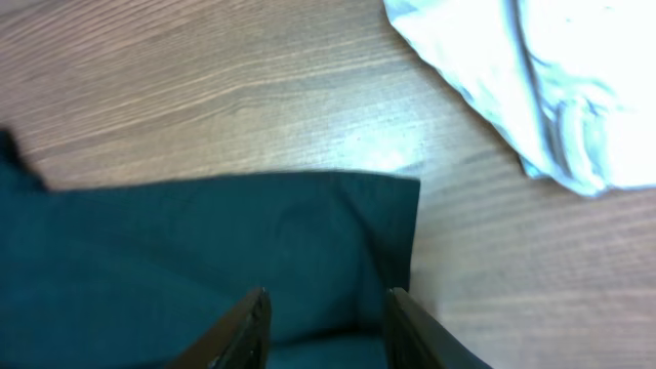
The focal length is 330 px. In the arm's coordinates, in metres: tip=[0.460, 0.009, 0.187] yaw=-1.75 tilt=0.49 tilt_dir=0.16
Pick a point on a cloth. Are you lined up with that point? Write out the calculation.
Cloth: pixel (206, 257)
Going straight down, the gripper lands at: (365, 232)
Offset right in the picture ≈ -0.150 m
Offset up in the picture ≈ -0.029 m
Picture right, in the arm's axes = (cos(yaw), sin(yaw)) = (cos(-1.75), sin(-1.75)) = (-0.178, -0.984)
Picture up, in the arm's axes = (-sin(yaw), cos(yaw)) = (0.984, -0.178)
Move = offset right · picture right + offset up · picture up = -0.150 · (-0.178, -0.984) + (-0.029) · (0.984, -0.178) = (-0.002, 0.153) m
Target = tip + move = (0.460, 0.009) + (-0.002, 0.153) = (0.458, 0.162) m
Length of the move = √((-0.002)² + 0.153²) = 0.153 m
Lined up (within 0.02 m)? 0.153 ≥ 0.02, so no
